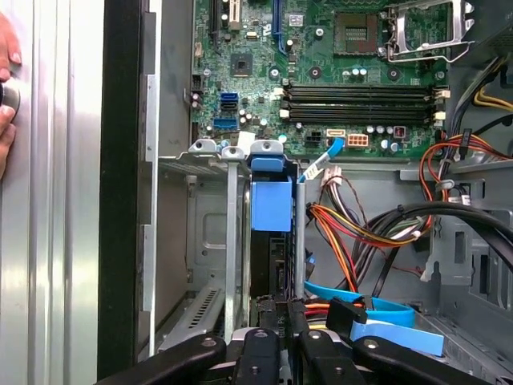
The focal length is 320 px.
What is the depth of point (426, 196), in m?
0.290
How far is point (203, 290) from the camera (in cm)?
30.6
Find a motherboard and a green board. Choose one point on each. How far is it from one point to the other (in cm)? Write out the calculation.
Motherboard: at (296, 72), depth ≈ 30.6 cm
Green board: at (303, 16), depth ≈ 30.6 cm
Offset in the image plane ≈ 5.5 cm
Depth offset = 30.6 - 30.6 = 0.0 cm
Distance = √(offset in the image plane² + depth offset²) = √(5.5² + 0.0²) = 5.5 cm
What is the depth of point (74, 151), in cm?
33.4
